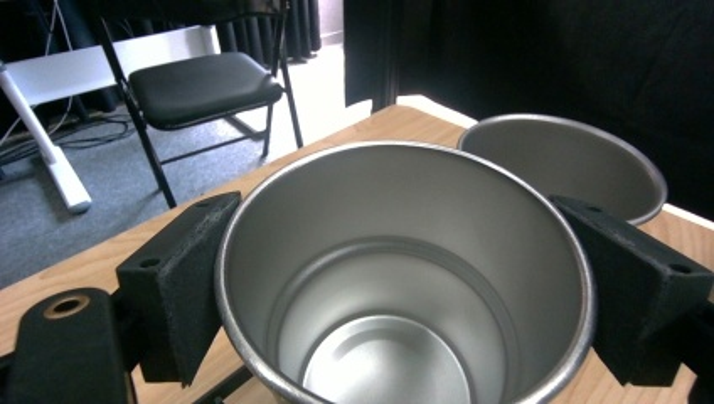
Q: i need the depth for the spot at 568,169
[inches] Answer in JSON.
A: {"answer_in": 7.4}
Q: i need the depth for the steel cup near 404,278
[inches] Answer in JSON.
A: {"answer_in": 4.4}
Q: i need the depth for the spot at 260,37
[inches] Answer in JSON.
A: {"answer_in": 78.5}
